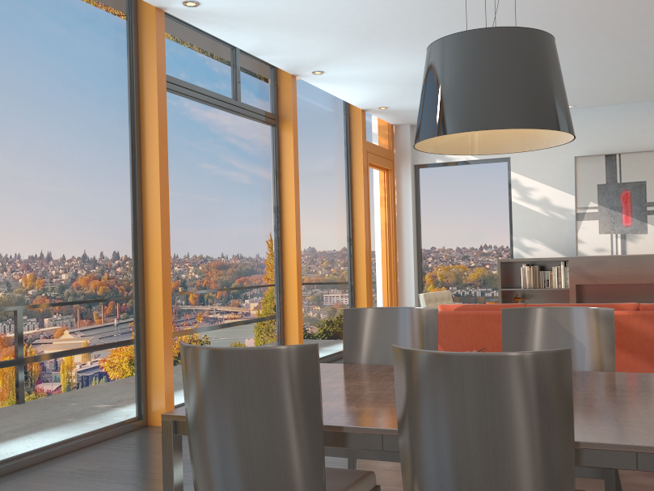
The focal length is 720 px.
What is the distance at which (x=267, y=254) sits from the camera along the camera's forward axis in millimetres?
7280

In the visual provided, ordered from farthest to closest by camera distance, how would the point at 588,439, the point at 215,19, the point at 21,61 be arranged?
1. the point at 215,19
2. the point at 21,61
3. the point at 588,439

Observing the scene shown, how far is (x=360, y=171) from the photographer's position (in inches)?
364

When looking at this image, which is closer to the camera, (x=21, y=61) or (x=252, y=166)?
(x=21, y=61)

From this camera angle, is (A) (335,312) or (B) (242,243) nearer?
(B) (242,243)

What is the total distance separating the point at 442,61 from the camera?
7.88ft

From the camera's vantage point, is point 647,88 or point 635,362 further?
point 647,88

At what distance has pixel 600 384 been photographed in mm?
2621

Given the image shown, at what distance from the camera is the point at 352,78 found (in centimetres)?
767

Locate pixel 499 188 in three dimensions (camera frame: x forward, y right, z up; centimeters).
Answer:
(1000, 244, 80)

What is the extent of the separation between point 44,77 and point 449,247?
673cm

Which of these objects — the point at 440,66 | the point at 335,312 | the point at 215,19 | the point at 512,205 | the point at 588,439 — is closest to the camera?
the point at 588,439

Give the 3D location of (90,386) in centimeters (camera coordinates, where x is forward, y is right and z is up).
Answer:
(498, -162, -96)

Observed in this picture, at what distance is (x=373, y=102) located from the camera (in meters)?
8.87

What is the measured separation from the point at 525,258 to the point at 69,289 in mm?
6031

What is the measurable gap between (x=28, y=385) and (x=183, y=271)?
1.74 m

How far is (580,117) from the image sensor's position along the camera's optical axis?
31.1 ft

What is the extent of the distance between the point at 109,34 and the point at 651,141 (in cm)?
694

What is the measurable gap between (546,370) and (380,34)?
4956 millimetres

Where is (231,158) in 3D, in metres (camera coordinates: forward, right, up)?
(6.73, -0.89, 0.81)

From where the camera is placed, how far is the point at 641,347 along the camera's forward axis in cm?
475

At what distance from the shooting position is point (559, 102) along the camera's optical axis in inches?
92.2

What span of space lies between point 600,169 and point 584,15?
12.6 ft
